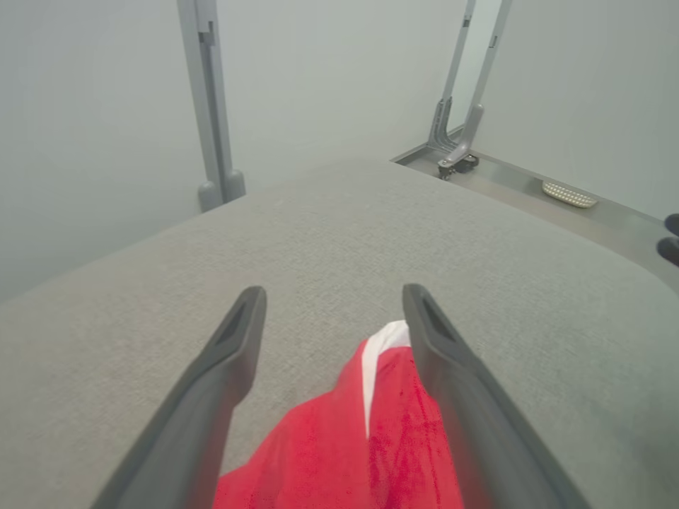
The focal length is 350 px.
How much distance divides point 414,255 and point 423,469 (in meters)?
0.21

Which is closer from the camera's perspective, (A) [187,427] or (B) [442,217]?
(A) [187,427]

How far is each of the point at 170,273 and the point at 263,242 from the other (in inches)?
3.50

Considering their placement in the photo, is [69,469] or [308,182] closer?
[69,469]

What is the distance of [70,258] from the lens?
556 mm

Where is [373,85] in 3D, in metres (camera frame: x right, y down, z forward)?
(0.096, -0.473, 0.985)

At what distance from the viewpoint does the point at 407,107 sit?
1.18m

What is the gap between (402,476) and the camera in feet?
0.57

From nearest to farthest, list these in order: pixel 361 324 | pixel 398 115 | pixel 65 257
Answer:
pixel 361 324 → pixel 65 257 → pixel 398 115

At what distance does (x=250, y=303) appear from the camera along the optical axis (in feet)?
0.32

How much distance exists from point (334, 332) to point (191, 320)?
10.6 cm

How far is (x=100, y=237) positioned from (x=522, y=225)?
2.127ft

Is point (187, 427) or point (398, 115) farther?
point (398, 115)

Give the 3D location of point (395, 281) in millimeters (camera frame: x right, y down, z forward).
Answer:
(50, 24, 309)

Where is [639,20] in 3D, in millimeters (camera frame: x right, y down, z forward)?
(613, -480, 686)

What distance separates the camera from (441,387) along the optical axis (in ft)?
0.25

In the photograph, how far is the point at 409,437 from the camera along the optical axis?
187 millimetres

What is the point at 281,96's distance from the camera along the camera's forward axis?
755 millimetres

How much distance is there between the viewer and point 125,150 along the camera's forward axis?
0.55m

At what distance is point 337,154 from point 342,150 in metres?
0.03

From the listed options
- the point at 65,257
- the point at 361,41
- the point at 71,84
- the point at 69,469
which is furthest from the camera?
the point at 361,41

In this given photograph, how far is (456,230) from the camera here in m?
0.40

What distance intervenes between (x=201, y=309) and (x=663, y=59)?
979 millimetres
